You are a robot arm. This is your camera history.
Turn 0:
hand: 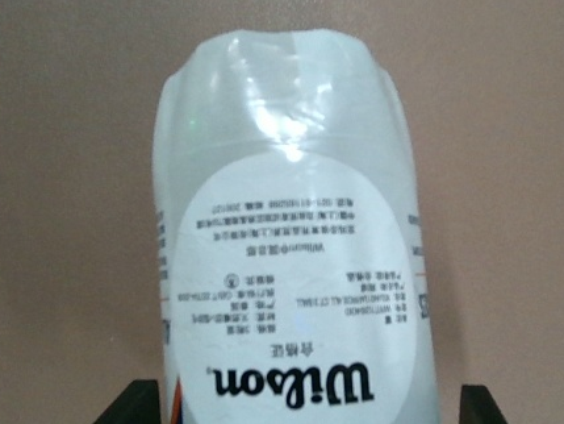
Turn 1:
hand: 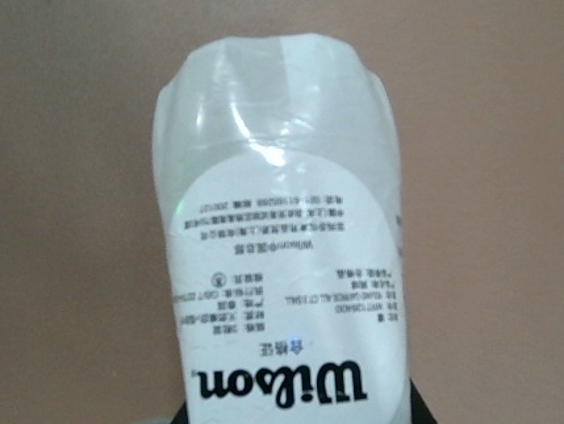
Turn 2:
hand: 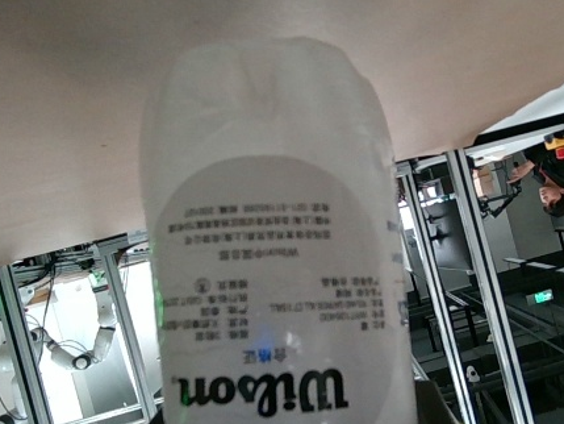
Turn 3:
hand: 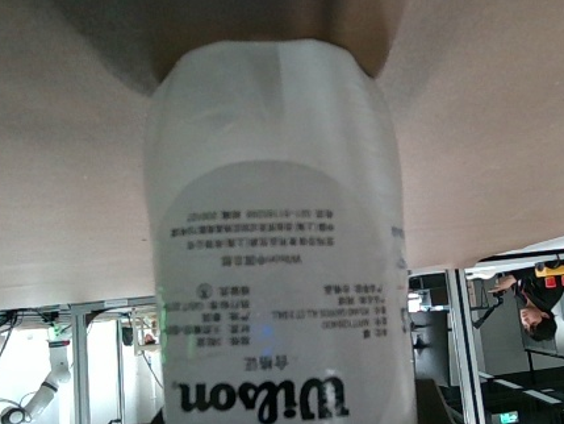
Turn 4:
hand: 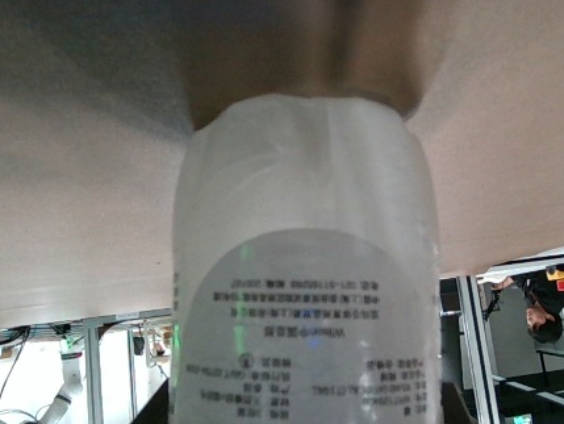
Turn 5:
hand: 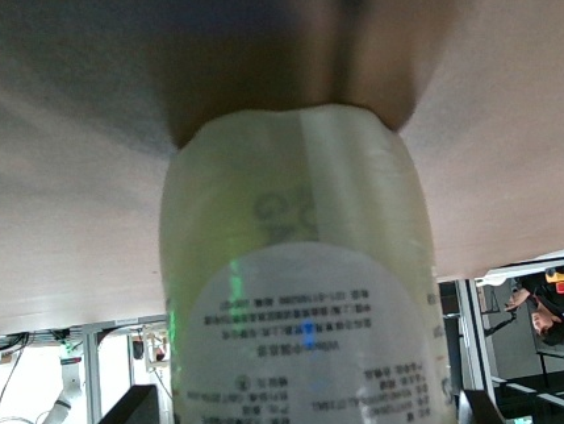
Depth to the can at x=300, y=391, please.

9.9 centimeters

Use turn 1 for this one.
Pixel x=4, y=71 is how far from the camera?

23.2 centimeters

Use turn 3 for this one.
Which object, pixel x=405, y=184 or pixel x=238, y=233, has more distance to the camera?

pixel x=405, y=184

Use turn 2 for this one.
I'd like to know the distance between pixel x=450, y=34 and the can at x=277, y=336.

31.4 centimeters

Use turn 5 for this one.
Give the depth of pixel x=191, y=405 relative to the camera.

11.1 centimeters

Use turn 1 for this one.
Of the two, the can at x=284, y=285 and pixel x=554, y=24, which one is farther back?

pixel x=554, y=24

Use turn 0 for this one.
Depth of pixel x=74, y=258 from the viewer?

18.7 centimeters

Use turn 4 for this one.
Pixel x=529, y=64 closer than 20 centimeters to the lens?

yes

